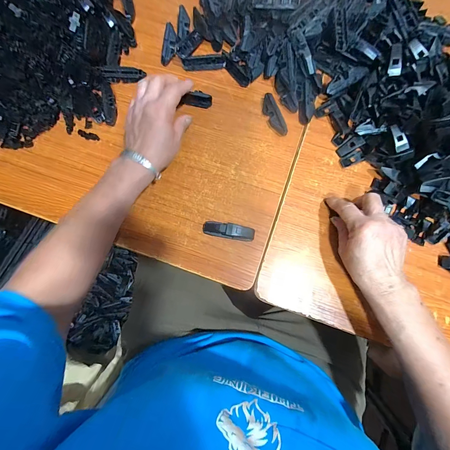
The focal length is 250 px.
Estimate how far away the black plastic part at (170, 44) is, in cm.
44.5
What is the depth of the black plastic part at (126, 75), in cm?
43.0
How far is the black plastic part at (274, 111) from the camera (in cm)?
41.5
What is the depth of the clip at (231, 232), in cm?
38.0
